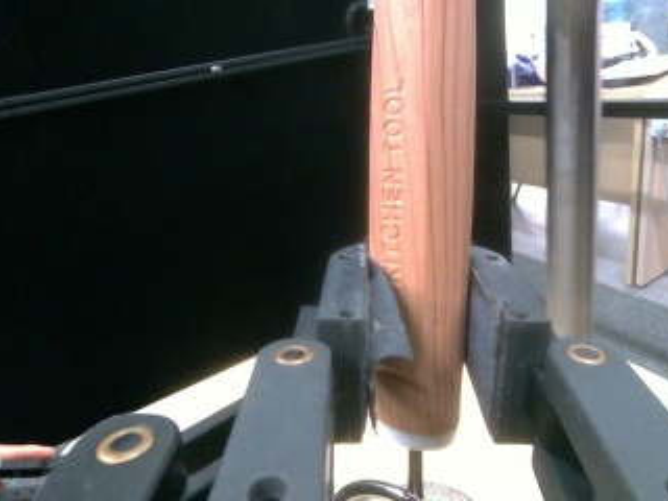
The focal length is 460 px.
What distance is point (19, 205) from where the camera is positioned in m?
1.04

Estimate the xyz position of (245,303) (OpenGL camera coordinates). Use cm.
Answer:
(-25.0, -15.2, -132.0)

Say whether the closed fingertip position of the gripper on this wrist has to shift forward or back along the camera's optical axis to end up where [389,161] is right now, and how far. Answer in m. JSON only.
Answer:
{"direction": "back", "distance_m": 0.021}

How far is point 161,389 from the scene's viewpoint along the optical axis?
127.7 centimetres

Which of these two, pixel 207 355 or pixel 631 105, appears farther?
pixel 207 355

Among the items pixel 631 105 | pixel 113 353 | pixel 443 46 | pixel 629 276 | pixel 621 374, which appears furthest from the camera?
pixel 629 276

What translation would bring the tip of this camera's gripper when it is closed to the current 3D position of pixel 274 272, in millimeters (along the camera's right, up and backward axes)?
(-187, -57, -1225)

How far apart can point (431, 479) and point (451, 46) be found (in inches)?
16.72

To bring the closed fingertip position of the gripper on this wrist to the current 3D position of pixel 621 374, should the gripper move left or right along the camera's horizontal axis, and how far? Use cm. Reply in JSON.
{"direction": "right", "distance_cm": 2.3}

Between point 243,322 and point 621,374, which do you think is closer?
point 621,374

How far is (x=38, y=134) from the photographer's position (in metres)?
1.03

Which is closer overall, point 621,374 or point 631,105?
point 621,374

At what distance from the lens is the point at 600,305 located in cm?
169.6

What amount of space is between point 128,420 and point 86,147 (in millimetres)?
1169

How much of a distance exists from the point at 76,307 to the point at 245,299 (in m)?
0.41

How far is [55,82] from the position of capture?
1.03m

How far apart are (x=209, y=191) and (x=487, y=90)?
2.831 feet

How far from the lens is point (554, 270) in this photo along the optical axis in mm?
189

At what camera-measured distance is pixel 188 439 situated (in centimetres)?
6.4

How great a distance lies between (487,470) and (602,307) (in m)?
1.57

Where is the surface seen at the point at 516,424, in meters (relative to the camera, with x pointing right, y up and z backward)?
(0.033, -0.031, -0.078)

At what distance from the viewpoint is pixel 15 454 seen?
14.68 inches

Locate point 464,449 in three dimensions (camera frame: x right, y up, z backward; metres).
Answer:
(0.128, -0.195, -0.434)

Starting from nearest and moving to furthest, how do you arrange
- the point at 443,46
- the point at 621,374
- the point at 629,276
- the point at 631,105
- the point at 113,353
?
the point at 621,374 < the point at 443,46 < the point at 631,105 < the point at 113,353 < the point at 629,276

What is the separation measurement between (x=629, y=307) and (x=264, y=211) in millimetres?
1415

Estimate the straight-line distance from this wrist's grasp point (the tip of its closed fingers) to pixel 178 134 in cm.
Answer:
114.7

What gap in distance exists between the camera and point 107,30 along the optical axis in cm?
104.7
